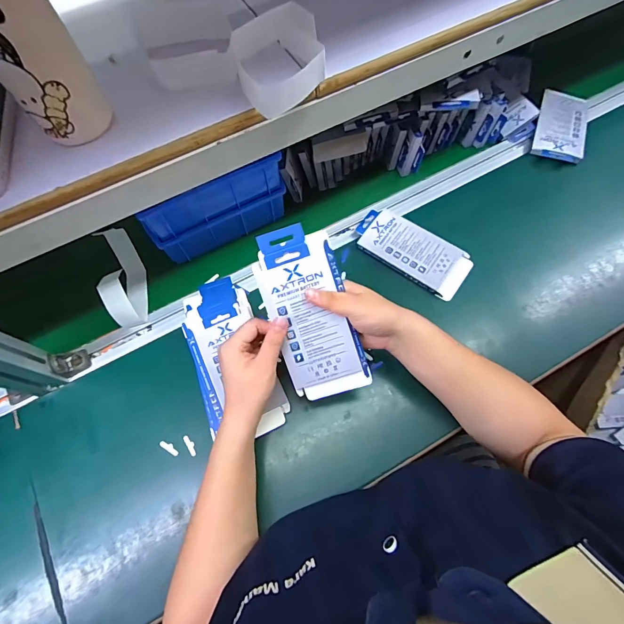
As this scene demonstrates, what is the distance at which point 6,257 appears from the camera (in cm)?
33.1

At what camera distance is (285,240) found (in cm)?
37.8

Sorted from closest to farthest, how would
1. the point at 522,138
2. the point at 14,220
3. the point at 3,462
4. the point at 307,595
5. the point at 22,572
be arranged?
the point at 307,595 → the point at 14,220 → the point at 22,572 → the point at 3,462 → the point at 522,138

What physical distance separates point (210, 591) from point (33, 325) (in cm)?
62.6

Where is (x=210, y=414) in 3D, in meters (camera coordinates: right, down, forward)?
(-0.127, 0.129, 0.457)

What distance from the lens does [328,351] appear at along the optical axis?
0.40 m

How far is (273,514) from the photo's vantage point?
39.7 cm

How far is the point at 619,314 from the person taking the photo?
513 millimetres

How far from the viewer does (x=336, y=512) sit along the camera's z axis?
33.4 centimetres

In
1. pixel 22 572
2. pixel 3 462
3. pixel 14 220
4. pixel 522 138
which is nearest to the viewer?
pixel 14 220

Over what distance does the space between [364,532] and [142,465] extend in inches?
11.45

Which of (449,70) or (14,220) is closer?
(14,220)

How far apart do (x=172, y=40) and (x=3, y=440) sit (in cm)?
51.7

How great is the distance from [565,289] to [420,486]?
36.4cm

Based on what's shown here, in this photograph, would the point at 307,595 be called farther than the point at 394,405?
No

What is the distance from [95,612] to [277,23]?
63.3 cm

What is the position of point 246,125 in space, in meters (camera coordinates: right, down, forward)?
(-0.062, -0.177, 0.347)

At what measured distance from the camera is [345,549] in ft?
0.90

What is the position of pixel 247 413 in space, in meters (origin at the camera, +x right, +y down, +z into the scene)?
(-0.067, 0.106, 0.378)

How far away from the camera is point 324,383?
1.331ft

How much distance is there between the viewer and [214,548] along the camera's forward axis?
0.35 meters

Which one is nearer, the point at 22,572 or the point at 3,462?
the point at 22,572

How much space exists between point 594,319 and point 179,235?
1.906 feet
